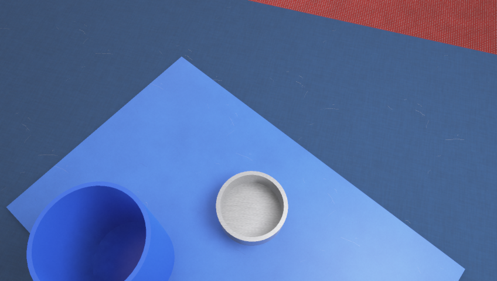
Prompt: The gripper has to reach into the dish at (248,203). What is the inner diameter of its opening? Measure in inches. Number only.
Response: 3

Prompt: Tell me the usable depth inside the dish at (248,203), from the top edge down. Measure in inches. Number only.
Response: 1

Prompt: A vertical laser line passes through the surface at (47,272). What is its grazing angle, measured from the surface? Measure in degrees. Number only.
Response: 0

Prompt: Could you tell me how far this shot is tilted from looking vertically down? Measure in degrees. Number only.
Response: 25

